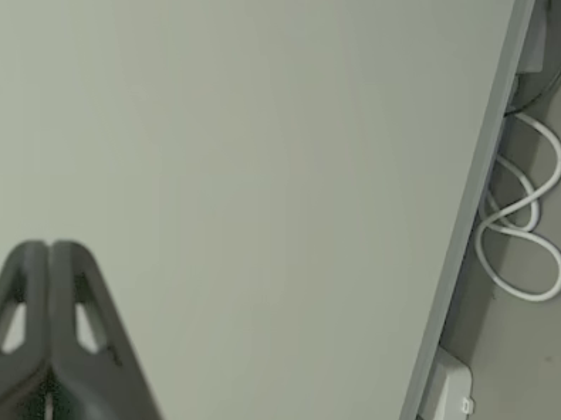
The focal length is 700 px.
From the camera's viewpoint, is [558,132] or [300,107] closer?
[300,107]

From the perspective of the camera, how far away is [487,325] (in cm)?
97.1

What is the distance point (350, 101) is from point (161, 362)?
382 mm

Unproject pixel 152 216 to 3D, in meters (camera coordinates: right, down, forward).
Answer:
(-0.141, 0.006, 0.780)

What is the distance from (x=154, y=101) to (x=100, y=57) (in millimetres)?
74

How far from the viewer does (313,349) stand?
3.004ft

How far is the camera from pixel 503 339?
0.938 metres

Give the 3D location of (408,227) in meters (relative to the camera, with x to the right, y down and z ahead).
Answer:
(0.138, 0.020, 0.871)

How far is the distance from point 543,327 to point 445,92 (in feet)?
0.928

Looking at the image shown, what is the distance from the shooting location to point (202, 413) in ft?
3.014

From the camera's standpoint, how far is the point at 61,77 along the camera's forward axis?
2.255 feet

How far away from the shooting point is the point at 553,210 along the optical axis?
860 mm

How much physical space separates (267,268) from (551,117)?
0.344 metres

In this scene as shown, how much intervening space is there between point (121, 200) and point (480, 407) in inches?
21.10

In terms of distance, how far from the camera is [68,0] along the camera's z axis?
65.9cm

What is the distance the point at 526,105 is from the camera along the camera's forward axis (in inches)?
35.32

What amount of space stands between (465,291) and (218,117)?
45.1 cm

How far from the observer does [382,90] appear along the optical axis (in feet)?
2.593

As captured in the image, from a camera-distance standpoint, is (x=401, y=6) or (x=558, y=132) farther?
(x=558, y=132)

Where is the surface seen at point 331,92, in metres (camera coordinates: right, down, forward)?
(0.048, -0.123, 0.776)
